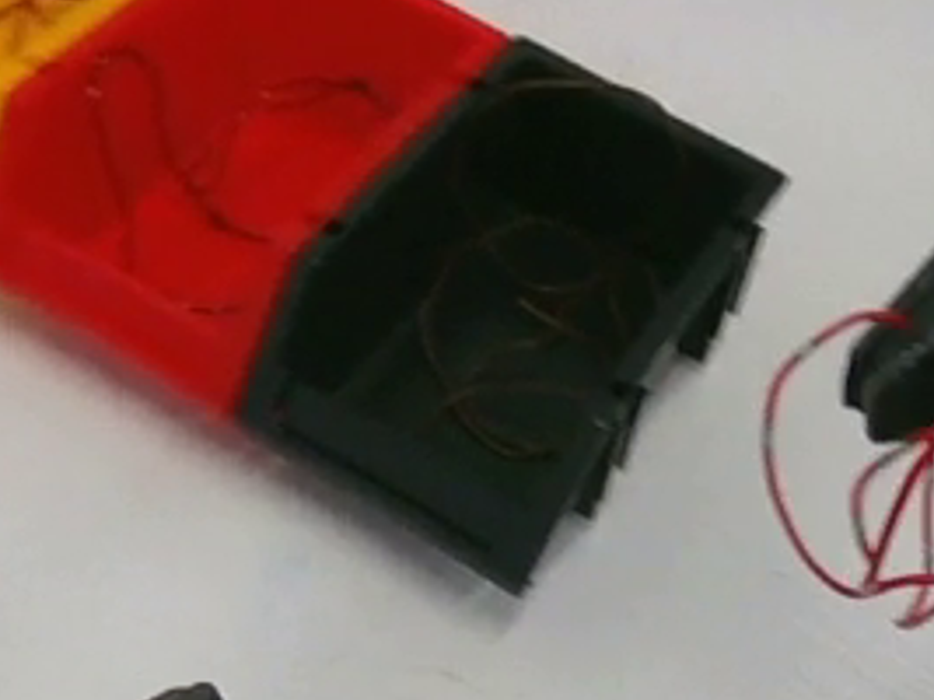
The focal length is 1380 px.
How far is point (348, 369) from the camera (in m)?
0.512
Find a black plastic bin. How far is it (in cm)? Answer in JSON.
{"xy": [473, 330], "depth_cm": 54.0}
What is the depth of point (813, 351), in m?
0.566
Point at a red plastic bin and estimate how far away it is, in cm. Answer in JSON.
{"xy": [173, 162], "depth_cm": 54.4}
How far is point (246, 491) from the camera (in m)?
0.493
